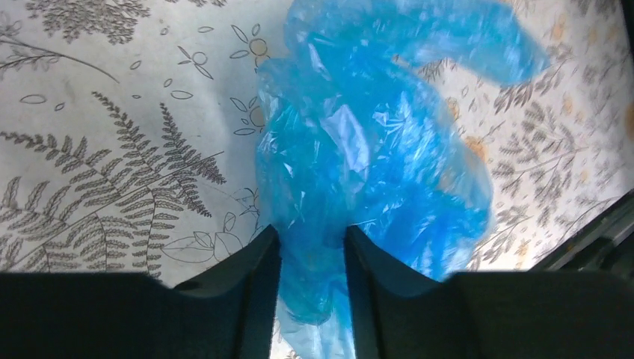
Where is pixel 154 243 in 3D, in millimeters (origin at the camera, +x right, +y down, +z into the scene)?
(-82, 30, 159)

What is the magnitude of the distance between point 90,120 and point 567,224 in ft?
1.192

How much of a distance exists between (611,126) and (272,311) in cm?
36.0

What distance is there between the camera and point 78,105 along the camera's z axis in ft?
0.472

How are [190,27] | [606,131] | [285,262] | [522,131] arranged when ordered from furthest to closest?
[606,131], [522,131], [190,27], [285,262]

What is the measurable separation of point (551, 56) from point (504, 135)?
0.278 feet

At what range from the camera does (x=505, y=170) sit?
0.822 ft

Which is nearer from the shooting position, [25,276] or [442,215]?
[25,276]

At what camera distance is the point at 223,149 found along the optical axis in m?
0.169

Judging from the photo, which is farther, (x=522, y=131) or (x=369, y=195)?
(x=522, y=131)

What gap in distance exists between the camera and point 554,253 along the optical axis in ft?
0.926

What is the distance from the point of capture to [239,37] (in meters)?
0.168

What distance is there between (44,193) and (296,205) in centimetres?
11.3

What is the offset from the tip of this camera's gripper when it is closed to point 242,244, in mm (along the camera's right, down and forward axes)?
(-39, 15, 27)

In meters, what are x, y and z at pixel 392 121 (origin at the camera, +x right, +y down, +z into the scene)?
(0.035, -0.029, 0.153)

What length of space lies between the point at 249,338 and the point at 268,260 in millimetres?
29

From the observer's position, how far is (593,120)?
0.289 metres

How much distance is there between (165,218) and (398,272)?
0.408 feet

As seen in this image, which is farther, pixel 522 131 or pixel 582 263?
pixel 582 263

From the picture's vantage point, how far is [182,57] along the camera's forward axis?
15.9cm

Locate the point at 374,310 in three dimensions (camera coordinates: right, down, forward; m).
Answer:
(0.013, 0.029, 0.074)

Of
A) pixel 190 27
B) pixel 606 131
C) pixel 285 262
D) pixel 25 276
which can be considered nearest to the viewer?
pixel 25 276

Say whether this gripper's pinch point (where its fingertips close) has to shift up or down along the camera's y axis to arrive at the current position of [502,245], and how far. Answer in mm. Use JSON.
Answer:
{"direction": "down", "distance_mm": 31}

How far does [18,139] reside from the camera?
136 mm

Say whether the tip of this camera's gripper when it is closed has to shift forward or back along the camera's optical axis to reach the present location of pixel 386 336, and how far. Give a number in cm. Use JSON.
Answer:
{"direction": "back", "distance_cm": 8.6}

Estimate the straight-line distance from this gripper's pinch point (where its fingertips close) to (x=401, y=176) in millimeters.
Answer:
49

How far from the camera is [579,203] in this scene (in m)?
0.291
